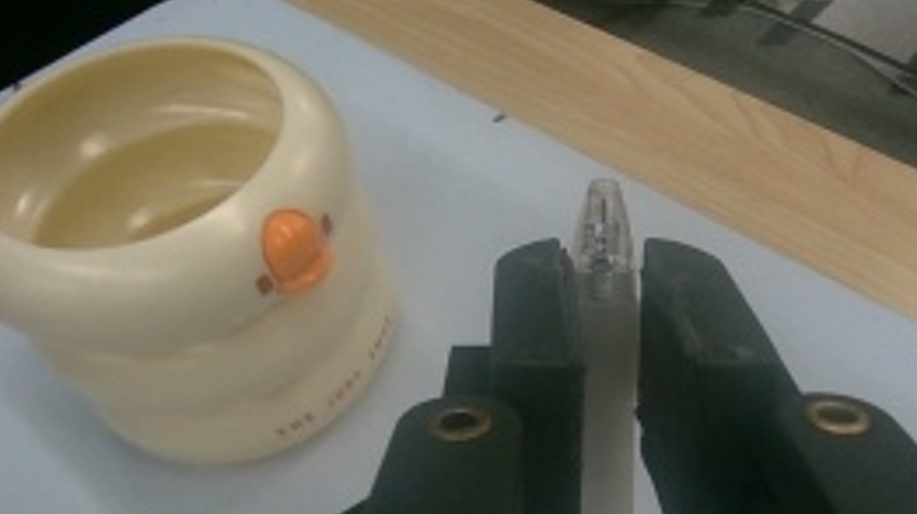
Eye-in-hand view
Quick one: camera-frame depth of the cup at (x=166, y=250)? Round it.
17 centimeters
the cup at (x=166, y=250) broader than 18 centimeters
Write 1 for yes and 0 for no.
0
